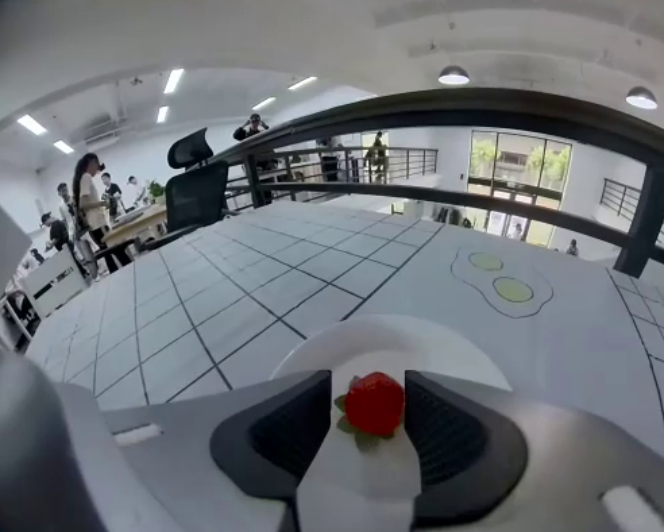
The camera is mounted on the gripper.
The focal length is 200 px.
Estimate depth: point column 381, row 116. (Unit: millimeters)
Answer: 407 millimetres
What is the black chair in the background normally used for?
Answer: Sitting on, such as at a desk.
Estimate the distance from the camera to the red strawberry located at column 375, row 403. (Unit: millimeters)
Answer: 92 millimetres
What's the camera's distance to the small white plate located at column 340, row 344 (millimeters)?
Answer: 148 millimetres
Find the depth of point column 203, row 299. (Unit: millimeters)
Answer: 238 millimetres
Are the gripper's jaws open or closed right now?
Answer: The gripper's jaws are open, with a gap between them.
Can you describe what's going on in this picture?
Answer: A gripper with dark fingertips is positioned over a white plate, with a red strawberry visible between its jaws. The plate sits on a white surface with a black grid pattern and a drawing that looks like two fried eggs. Behind it are a dark railing, an office chair and several people in a bright, white-walled indoor space with large windows.
